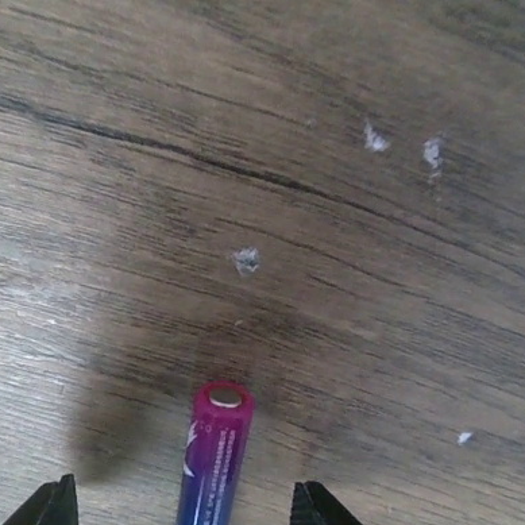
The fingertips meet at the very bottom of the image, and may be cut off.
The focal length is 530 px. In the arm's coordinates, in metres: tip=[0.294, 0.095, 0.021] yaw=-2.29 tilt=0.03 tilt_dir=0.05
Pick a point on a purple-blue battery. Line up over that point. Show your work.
Purple-blue battery: at (222, 417)
Going straight down, the gripper lands at: (205, 513)
Error right in the image ≈ 0.003 m
Error up in the image ≈ 0.021 m
Image right, in the arm's axes = (cos(yaw), sin(yaw)) = (cos(-2.29), sin(-2.29)) = (-0.659, -0.752)
Image up, in the arm's axes = (-sin(yaw), cos(yaw)) = (0.752, -0.659)
Move = error right × image right + error up × image up = 0.003 × (-0.659, -0.752) + 0.021 × (0.752, -0.659) = (0.014, -0.016) m
Goal = tip + move = (0.294, 0.095) + (0.014, -0.016) = (0.308, 0.079) m
Distance to move = √(0.014² + (-0.016)²) = 0.021 m
Lined up to begin with (within 0.02 m)? 0.021 ≥ 0.02, so no
